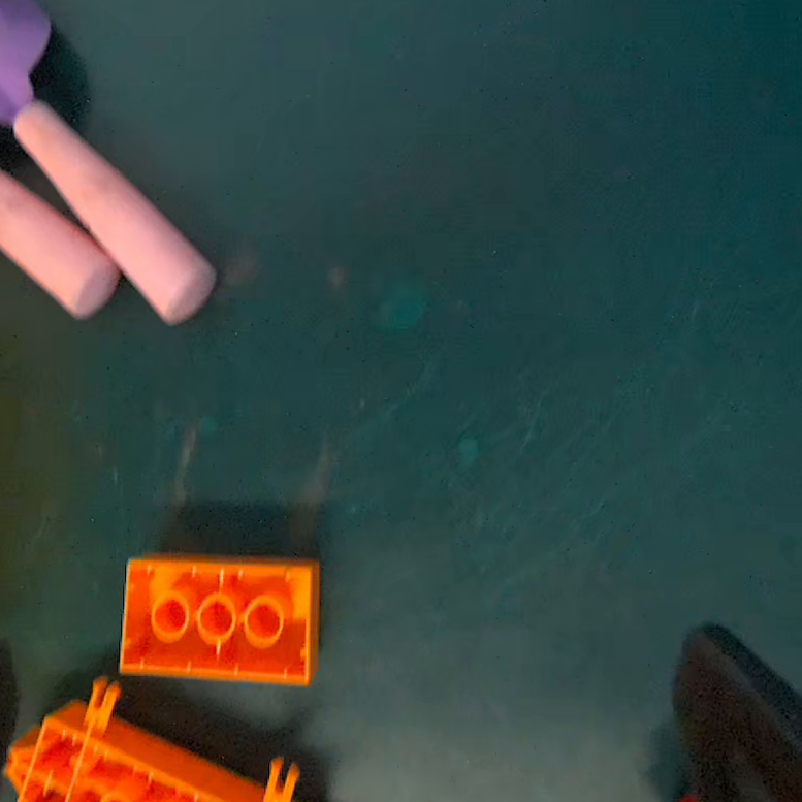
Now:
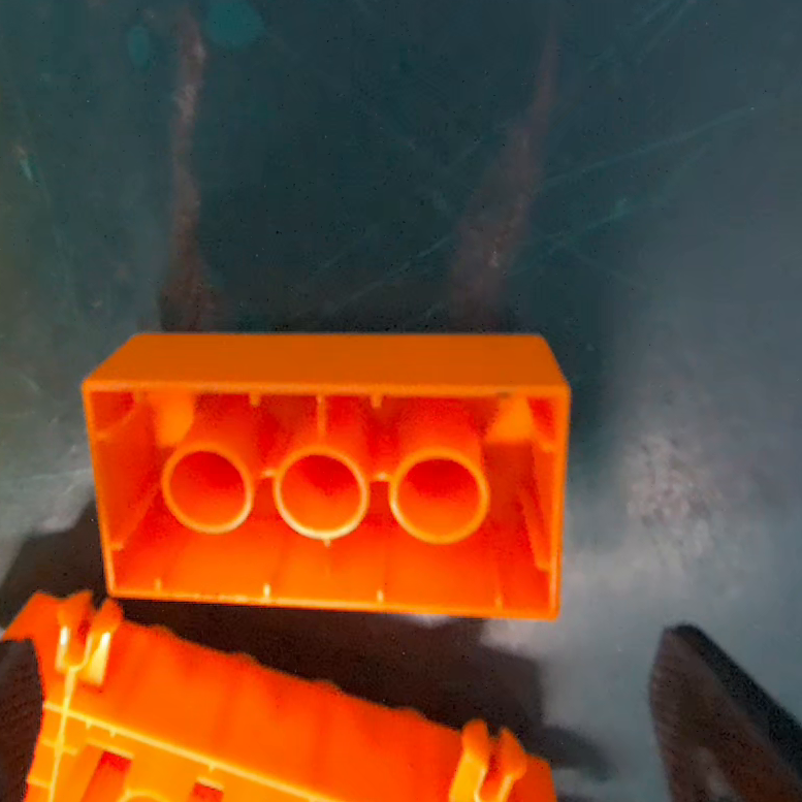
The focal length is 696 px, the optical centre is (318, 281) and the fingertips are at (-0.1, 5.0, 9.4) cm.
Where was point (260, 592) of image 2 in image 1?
[185, 667]
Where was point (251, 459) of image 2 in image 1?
[190, 603]
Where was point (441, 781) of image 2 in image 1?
[262, 792]
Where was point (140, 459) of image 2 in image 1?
[146, 604]
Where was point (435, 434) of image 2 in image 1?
[264, 592]
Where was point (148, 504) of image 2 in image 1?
[145, 627]
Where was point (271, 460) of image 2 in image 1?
[198, 603]
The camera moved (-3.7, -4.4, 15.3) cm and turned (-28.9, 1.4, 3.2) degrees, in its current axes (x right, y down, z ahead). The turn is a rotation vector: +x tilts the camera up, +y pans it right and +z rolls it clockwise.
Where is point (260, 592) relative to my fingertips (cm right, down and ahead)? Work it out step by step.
In image 1: (185, 667)
Lens distortion: small, but non-square pixels can throw off triangulation
Depth by eye: about 9.7 cm
Right of the camera: about -0.8 cm
Down from the camera: about 4.1 cm
Offset = (right, down, depth) - fingertips = (-0.8, 4.1, 9.7) - (-0.1, 5.0, 9.4) = (-0.7, -0.9, 0.3) cm
Between the fingers? maybe
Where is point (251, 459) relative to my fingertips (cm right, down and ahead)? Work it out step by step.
In image 1: (190, 603)
Lens distortion: small, but non-square pixels can throw off triangulation
Depth by eye: about 9.5 cm
Right of the camera = (x - centre x) * depth / focal length = (251 - 318) * 9.5 / 696 = -0.9 cm
Down from the camera = (y - centre y) * depth / focal length = (459 - 281) * 9.5 / 696 = 2.4 cm
Offset = (right, down, depth) - fingertips = (-0.9, 2.4, 9.5) - (-0.1, 5.0, 9.4) = (-0.8, -2.6, 0.1) cm
Between the fingers? no
